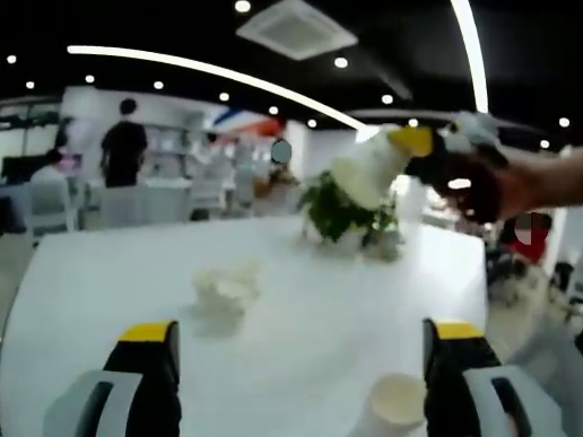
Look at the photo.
(1) depth of the point at <362, 374>
Reply in plain English.
Solution: I'd estimate 315 millimeters.
(2) What is the depth value of the point at <329, 399>? Reply in plain English.
Solution: 264 millimeters or so.
(3) Which is the more distant of the point at <411, 186> and the point at <392, 24>? Reply in plain English.
Solution: It's the point at <411, 186>.
